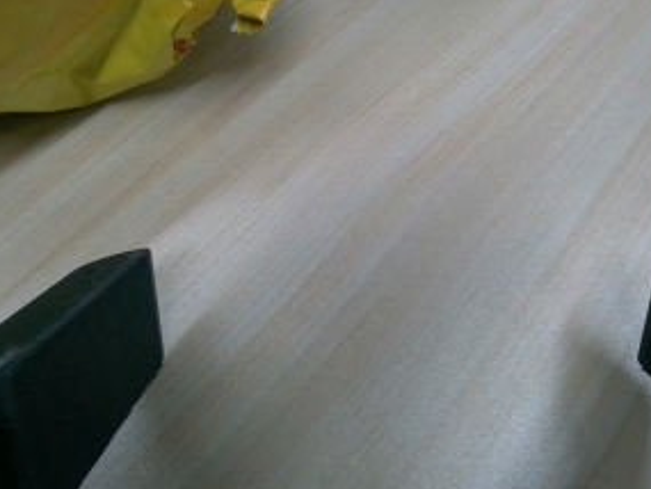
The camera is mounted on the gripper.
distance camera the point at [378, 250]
approx. 0.113 m
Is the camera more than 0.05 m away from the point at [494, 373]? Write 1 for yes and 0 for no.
1
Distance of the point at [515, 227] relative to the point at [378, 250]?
approx. 0.033 m
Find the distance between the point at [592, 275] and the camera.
approx. 0.108 m
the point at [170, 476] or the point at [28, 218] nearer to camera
the point at [170, 476]
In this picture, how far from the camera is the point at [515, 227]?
approx. 0.114 m
